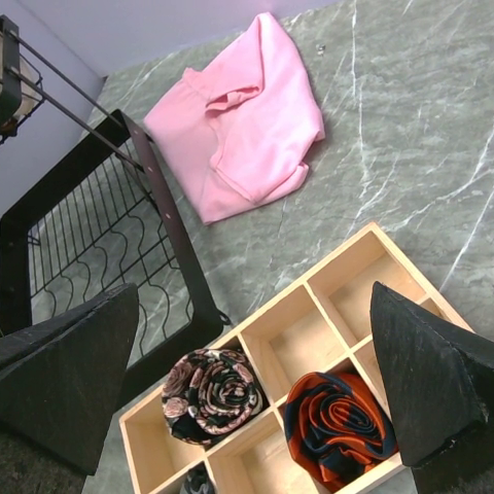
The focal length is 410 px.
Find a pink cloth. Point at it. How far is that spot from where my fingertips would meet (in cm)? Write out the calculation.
Where the fingertips would meet: at (251, 295), depth ≈ 14.9 cm
Pink cloth: at (234, 129), depth ≈ 52.7 cm
Ahead = object depth - fingertip depth = 52.7 - 14.9 = 37.8 cm
Right of the fingertips ≈ -3.6 cm
Down from the fingertips ≈ -16.9 cm
Total distance = sqrt(ahead^2 + right^2 + down^2) = sqrt(37.8^2 + (-3.6)^2 + (-16.9)^2) = 41.6 cm
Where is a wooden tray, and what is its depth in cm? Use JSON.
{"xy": [312, 328], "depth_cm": 38.4}
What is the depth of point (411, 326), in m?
0.10
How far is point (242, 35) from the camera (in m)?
0.61
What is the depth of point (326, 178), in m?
0.45
